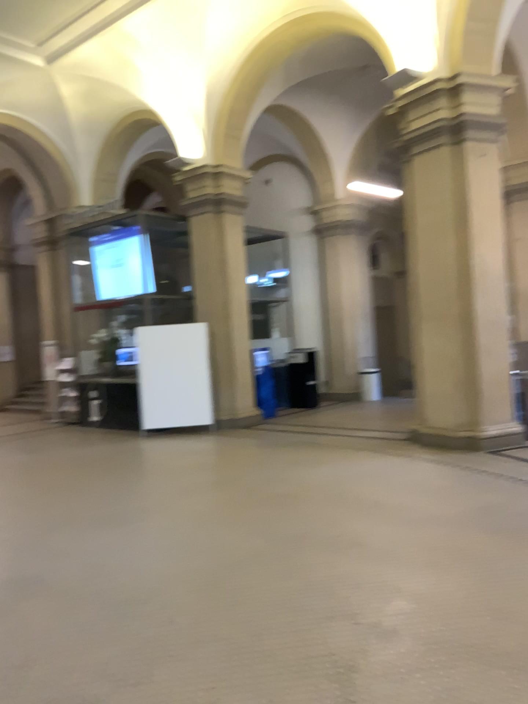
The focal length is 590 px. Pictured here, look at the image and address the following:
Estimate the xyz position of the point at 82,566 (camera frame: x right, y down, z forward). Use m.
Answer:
(-1.29, 1.59, 4.23)

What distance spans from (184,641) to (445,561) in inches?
72.6

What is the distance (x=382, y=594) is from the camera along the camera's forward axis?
3.52 m

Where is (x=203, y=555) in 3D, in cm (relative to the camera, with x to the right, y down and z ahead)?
(-43, 152, 425)

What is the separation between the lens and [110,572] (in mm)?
4098

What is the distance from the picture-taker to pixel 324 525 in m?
4.68

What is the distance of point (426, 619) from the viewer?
3203 mm

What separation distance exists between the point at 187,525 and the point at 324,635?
203 centimetres

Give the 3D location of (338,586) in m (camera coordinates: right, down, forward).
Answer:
(0.47, 1.50, 3.65)

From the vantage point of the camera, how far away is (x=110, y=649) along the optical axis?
3.09 meters

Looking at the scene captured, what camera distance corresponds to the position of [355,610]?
333cm

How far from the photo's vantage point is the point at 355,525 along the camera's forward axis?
4656 millimetres

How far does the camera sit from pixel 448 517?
478cm

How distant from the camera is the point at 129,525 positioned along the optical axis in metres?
4.98
